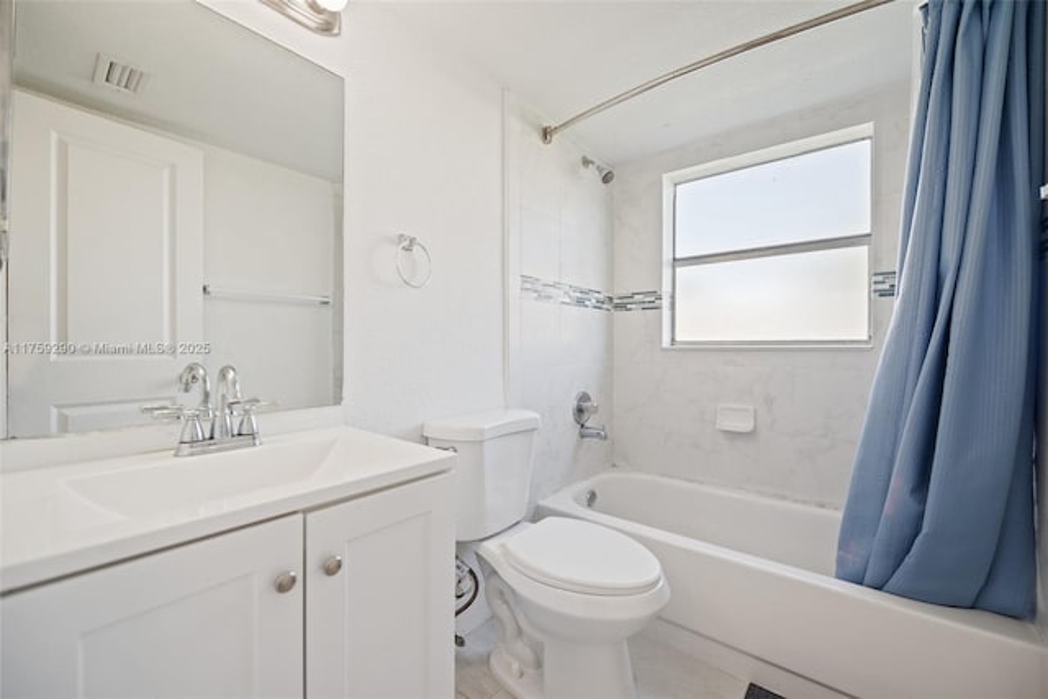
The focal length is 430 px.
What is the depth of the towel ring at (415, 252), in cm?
141.2
